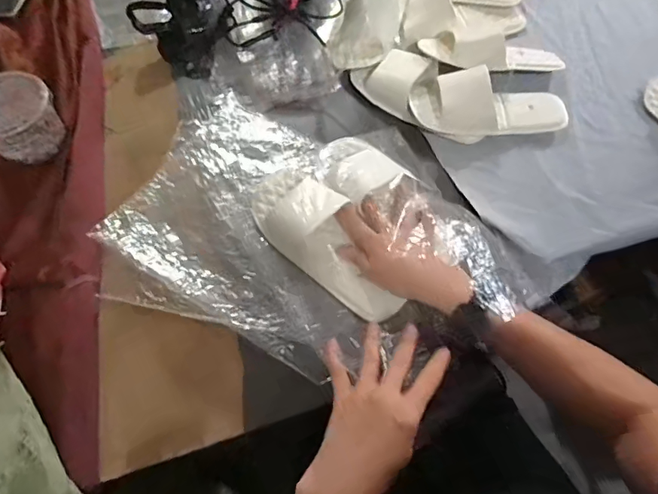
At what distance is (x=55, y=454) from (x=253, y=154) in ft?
1.386

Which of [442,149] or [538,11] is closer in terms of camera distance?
[442,149]

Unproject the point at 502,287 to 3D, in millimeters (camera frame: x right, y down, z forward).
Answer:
(187, 43, 478)

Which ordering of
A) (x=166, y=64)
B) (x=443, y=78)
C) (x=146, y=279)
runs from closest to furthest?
(x=146, y=279)
(x=443, y=78)
(x=166, y=64)

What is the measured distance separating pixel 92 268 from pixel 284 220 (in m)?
0.245

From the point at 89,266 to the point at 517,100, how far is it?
2.079 ft

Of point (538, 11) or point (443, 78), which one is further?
point (538, 11)

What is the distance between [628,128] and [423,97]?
0.991 feet

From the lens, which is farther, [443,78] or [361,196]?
[443,78]

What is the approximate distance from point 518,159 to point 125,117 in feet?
1.907

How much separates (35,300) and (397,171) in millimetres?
462

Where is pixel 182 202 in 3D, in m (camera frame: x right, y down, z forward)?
(-0.197, -0.059, 0.595)

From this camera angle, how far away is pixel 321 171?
59.5 cm

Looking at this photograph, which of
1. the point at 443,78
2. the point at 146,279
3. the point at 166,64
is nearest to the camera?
the point at 146,279

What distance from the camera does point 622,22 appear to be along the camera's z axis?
74.3 cm

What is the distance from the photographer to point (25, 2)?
756mm

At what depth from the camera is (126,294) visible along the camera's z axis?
1.729ft

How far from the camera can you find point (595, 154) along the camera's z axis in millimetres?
623

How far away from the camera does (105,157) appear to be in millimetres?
636

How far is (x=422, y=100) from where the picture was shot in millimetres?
655

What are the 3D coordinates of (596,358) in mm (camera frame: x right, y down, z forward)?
(260, 108, 431)

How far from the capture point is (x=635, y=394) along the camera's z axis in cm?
39.2

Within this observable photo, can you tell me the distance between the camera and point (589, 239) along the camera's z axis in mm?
603
